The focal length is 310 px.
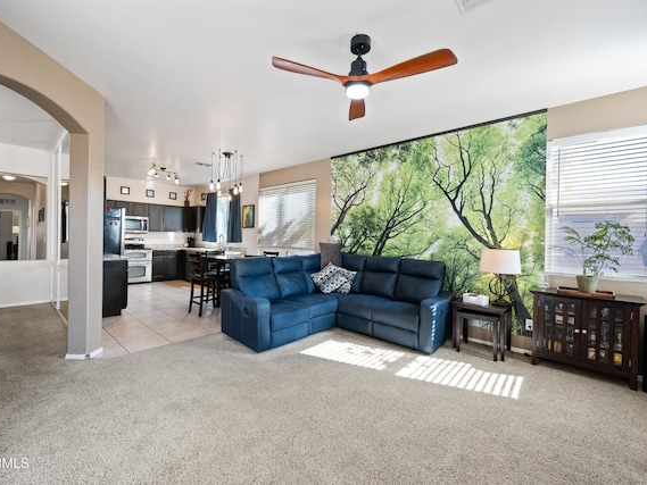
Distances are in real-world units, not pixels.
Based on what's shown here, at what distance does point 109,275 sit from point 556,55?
5.86 m

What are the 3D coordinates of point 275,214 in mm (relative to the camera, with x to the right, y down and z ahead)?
(-1055, -620, 6673)

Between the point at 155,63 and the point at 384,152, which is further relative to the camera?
the point at 384,152

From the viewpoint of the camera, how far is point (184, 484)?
1.57m

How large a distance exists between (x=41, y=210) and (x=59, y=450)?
540 cm

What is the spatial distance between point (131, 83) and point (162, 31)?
102 cm

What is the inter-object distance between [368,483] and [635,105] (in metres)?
4.04

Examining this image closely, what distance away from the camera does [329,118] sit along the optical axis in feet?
12.4

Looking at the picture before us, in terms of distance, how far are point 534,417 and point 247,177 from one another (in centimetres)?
668

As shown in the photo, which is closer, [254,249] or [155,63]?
[155,63]

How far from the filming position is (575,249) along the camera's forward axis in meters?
3.37

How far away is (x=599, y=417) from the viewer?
2367mm

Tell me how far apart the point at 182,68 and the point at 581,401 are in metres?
4.35

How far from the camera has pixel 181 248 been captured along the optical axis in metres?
8.84

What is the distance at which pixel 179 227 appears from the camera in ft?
29.0

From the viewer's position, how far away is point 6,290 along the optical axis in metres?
4.93

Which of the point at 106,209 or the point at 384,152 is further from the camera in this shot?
the point at 106,209

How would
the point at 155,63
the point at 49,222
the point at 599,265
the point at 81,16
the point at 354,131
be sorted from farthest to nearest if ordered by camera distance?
the point at 49,222 > the point at 354,131 > the point at 599,265 > the point at 155,63 > the point at 81,16

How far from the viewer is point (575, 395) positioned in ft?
8.80

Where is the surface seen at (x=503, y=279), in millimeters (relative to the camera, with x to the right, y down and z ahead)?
(2147, 450, 3786)

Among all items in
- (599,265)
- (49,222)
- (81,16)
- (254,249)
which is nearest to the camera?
(81,16)

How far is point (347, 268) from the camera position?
196 inches

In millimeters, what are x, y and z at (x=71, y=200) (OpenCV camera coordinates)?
(-2519, -419, 2966)
